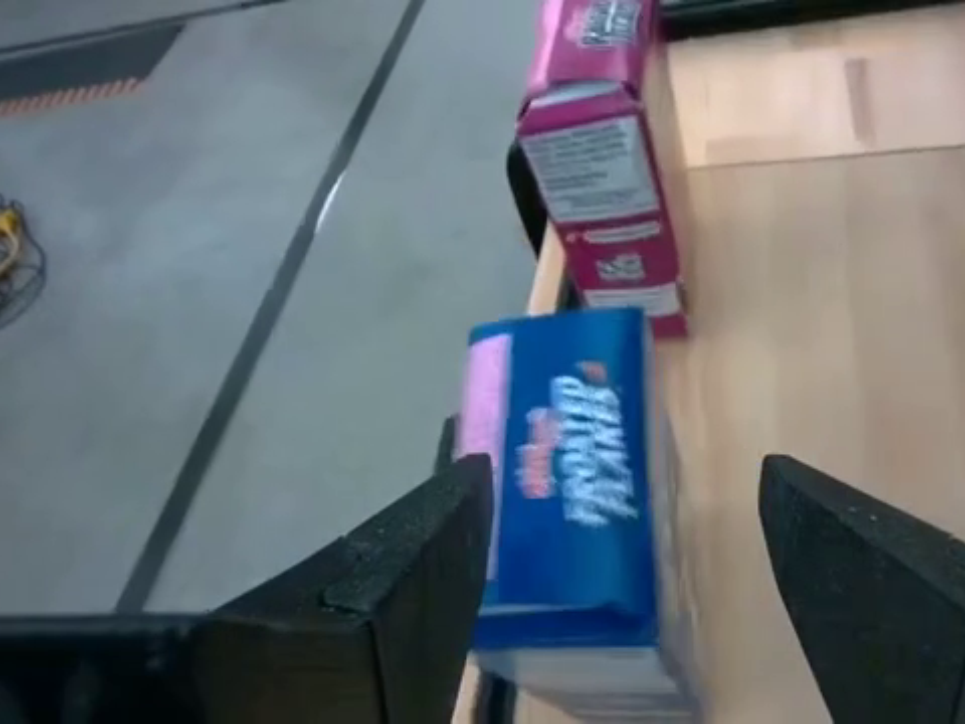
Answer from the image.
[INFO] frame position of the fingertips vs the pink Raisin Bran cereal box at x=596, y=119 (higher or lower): lower
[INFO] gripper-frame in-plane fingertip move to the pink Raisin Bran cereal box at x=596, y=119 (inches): 0.1 left; 2.3 up
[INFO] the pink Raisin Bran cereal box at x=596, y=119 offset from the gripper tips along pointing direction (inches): 4.2
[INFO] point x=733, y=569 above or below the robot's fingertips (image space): below
